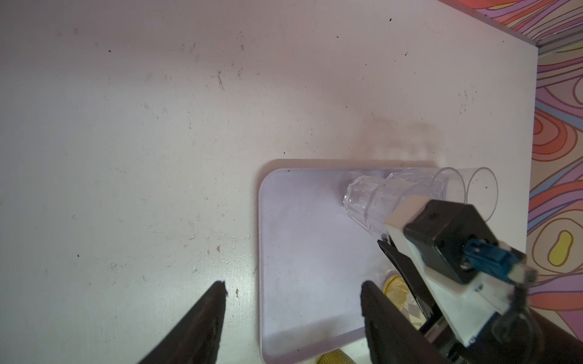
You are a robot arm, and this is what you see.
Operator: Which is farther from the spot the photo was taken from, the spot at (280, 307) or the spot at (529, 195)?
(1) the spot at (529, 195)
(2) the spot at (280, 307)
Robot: (1) the spot at (529, 195)
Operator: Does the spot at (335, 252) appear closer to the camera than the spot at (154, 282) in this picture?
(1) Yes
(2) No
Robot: (2) No
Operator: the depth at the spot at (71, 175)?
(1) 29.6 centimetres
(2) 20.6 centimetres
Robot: (2) 20.6 centimetres
